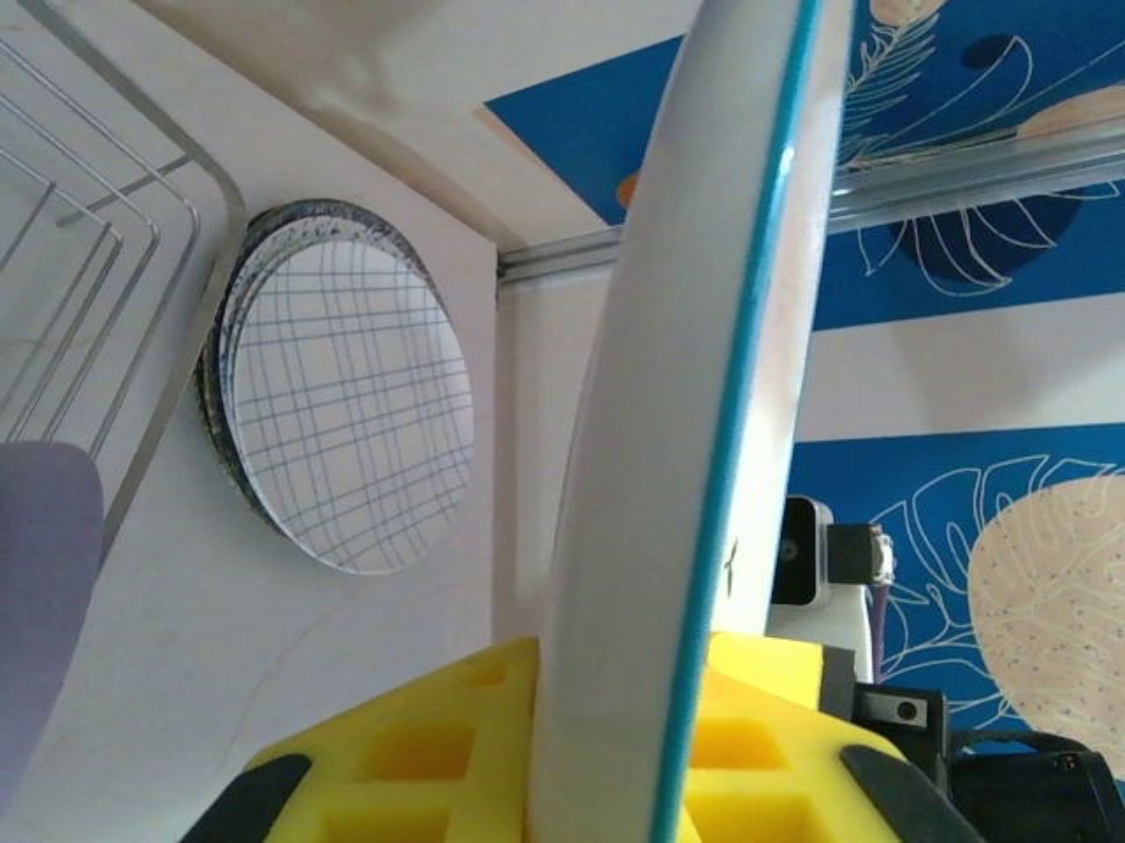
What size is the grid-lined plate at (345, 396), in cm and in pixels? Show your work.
Physical size ≈ 24.8 cm
Edges: (303, 248), (398, 568)
Apparent size = √((398 - 303)² + (568 - 248)²) = 334 px
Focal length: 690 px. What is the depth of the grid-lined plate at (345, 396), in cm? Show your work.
Depth = focal length · physical size / apparent size = 690 · 24.8 / 334 = 51.2 cm
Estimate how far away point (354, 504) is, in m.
0.512
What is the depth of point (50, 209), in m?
0.366
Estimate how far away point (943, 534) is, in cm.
61.5
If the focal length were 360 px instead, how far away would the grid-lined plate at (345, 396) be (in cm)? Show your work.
Depth = focal length · physical size / apparent size = 360 · 24.8 / 334 = 26.7 cm
